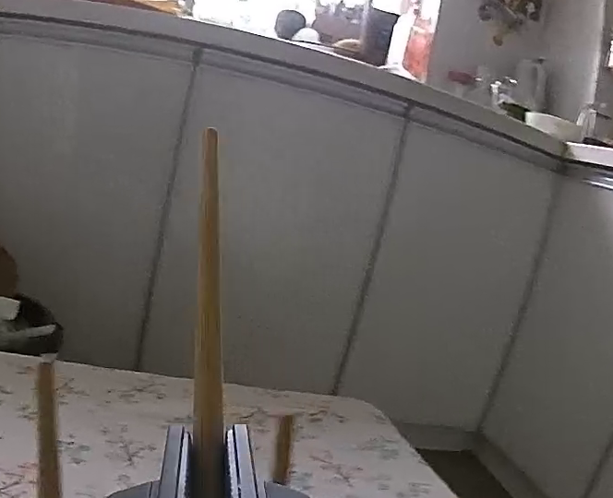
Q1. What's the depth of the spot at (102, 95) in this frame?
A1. 35.1 in.

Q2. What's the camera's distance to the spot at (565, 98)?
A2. 60.7 in.

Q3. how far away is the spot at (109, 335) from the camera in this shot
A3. 38.5 in.

